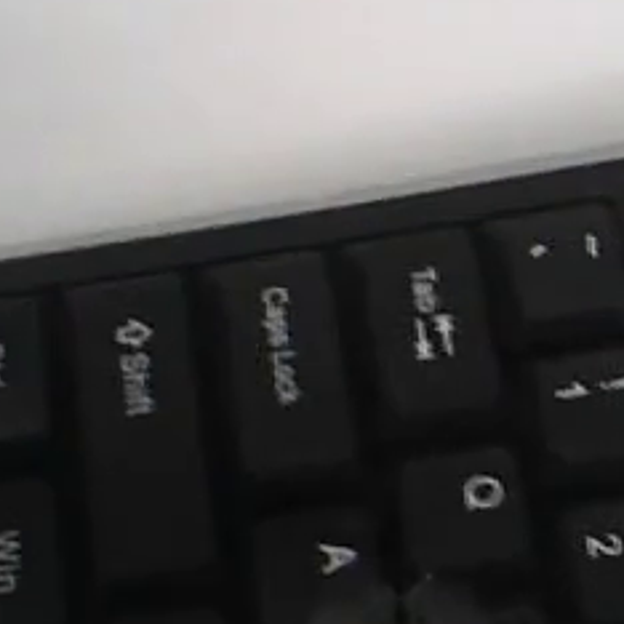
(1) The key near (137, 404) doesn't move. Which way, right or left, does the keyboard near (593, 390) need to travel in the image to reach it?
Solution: left
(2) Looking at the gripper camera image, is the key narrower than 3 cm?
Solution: yes
